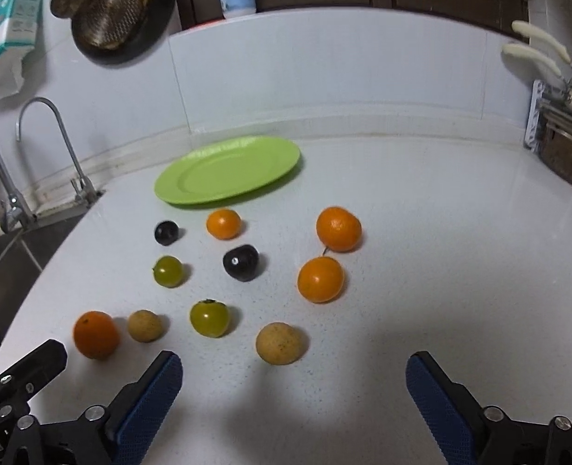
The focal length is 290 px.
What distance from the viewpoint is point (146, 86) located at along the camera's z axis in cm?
45.3

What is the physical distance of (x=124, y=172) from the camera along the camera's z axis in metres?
0.547

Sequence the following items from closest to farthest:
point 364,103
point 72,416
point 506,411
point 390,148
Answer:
1. point 506,411
2. point 72,416
3. point 390,148
4. point 364,103

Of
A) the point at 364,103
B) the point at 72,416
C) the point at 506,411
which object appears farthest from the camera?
the point at 364,103

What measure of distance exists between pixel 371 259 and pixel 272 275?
0.088 meters

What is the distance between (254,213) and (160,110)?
345 mm

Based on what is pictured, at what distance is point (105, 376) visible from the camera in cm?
17.3

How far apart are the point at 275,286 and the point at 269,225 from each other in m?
0.088

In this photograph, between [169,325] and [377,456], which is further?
[169,325]

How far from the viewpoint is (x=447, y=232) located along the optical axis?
259mm

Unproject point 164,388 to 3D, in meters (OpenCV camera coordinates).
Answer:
(-0.044, 0.054, 0.084)

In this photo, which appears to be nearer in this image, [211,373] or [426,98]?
[211,373]

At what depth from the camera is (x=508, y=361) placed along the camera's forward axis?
0.140m

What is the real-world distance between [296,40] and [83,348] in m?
0.515

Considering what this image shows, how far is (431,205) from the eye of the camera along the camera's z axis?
300mm

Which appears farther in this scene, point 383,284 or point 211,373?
point 383,284

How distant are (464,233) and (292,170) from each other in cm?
24.6

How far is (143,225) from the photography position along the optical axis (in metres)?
0.346

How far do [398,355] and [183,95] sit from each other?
0.531 metres

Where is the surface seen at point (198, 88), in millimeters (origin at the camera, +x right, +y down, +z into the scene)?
(-160, -271, 465)

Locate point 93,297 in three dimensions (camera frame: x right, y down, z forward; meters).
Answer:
(-0.207, 0.062, 0.249)

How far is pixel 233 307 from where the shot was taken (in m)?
0.218

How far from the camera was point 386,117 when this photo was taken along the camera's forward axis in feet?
1.564
